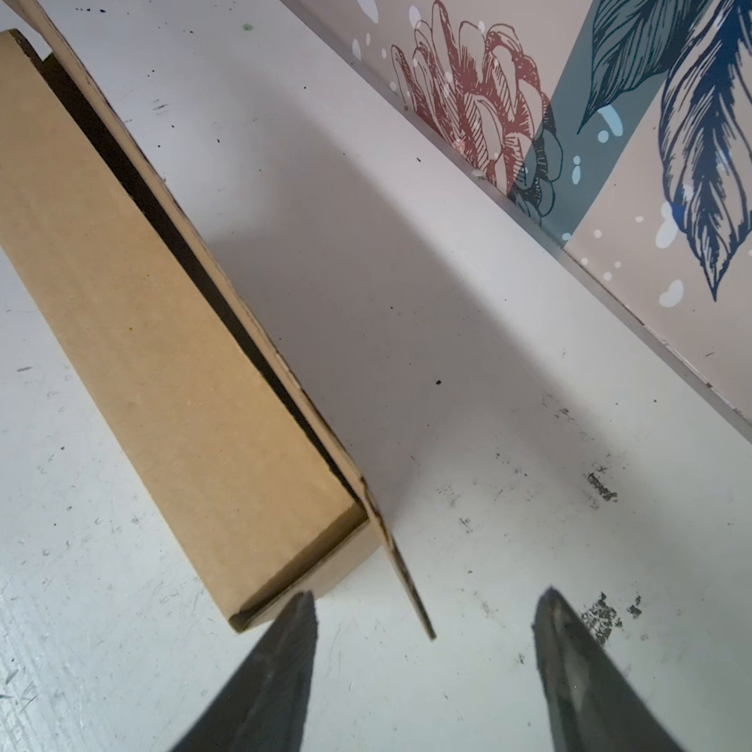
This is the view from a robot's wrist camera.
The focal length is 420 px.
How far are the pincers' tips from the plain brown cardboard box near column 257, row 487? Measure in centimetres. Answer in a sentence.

The separation between the fingertips and the plain brown cardboard box measures 7.2 centimeters.

